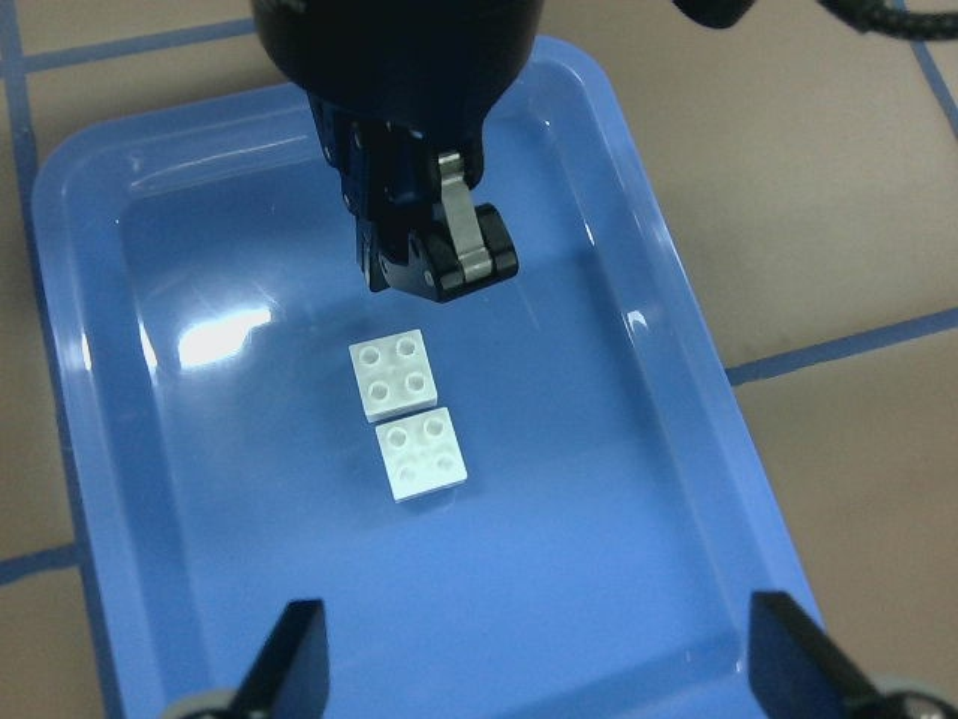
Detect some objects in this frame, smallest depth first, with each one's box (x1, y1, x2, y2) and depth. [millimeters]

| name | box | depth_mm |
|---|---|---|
| white square block | [376, 407, 467, 502] | 292 |
| white square block | [349, 330, 437, 422] | 298 |
| blue plastic tray | [34, 39, 813, 719] | 310 |

